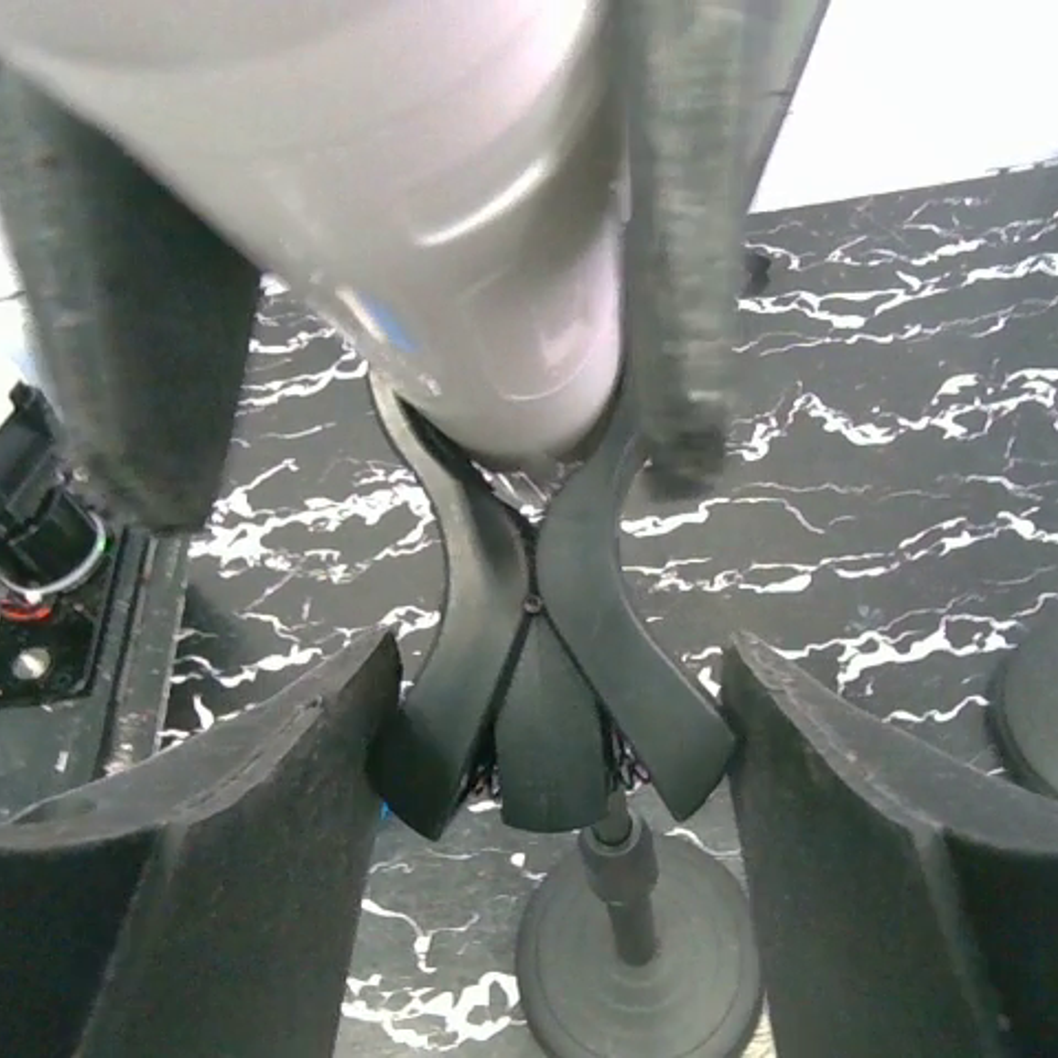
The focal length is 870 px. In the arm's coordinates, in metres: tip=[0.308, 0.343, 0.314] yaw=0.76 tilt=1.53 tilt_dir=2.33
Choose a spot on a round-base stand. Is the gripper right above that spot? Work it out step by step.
Round-base stand: at (688, 997)
Spot straight below the gripper: (556, 652)
Error right in the picture ≈ 0.028 m
Error up in the picture ≈ -0.004 m
Picture right, in the arm's axes = (cos(yaw), sin(yaw)) = (cos(0.76), sin(0.76)) = (0.725, 0.689)
Picture up, in the arm's axes = (-sin(yaw), cos(yaw)) = (-0.689, 0.725)
Move = error right × picture right + error up × picture up = 0.028 × (0.725, 0.689) + (-0.004) × (-0.689, 0.725) = (0.023, 0.016) m
New position = tip + move = (0.308, 0.343) + (0.023, 0.016) = (0.331, 0.359) m
Length of the move = √(0.023² + 0.016²) = 0.028 m
Lined up (within 0.02 m)? 0.028 ≥ 0.02, so no
